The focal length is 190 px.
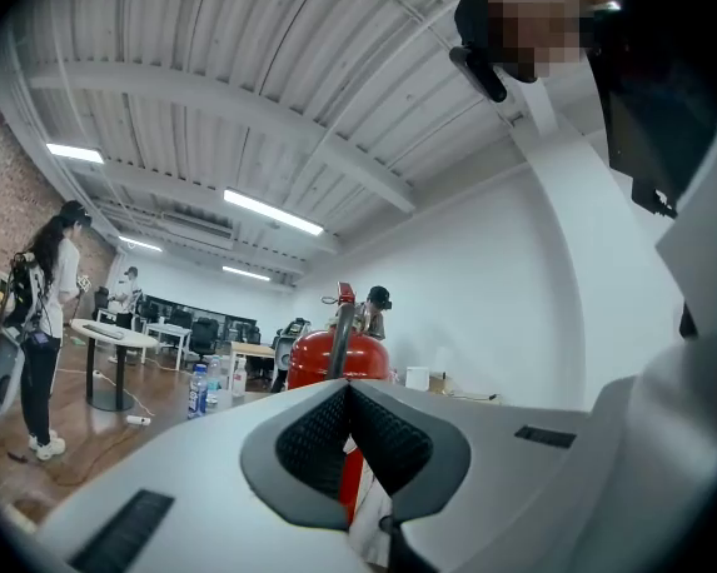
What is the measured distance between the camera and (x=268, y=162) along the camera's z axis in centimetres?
191.7

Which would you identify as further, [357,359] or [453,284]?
[453,284]

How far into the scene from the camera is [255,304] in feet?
16.398

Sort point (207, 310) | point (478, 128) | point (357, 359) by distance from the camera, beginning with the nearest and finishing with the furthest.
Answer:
1. point (357, 359)
2. point (478, 128)
3. point (207, 310)

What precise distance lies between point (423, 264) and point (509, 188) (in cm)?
126.3

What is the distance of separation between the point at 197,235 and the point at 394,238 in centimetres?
380.1

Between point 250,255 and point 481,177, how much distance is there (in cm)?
476.5

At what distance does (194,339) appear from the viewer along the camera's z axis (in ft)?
11.370

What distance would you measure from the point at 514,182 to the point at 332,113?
190.3cm

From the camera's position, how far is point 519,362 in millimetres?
1255

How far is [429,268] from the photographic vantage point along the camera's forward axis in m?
2.149

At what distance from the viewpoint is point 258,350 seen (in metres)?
3.023

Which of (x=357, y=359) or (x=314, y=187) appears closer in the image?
(x=357, y=359)

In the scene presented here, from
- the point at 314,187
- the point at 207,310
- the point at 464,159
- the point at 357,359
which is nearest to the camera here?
the point at 357,359

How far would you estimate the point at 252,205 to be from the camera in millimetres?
1834

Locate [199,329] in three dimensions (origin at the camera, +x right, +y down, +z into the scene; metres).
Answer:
(-3.794, 1.047, 3.648)

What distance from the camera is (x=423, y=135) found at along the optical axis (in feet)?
5.132

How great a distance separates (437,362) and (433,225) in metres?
1.586

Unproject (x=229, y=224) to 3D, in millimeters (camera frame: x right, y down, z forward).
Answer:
(-2659, -1286, 3334)

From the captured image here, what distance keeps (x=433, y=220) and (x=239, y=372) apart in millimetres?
2412

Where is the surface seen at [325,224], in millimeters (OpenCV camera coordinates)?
(-587, -1126, 3292)

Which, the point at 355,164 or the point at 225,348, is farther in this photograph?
the point at 225,348

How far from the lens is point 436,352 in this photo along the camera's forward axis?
1.899 m
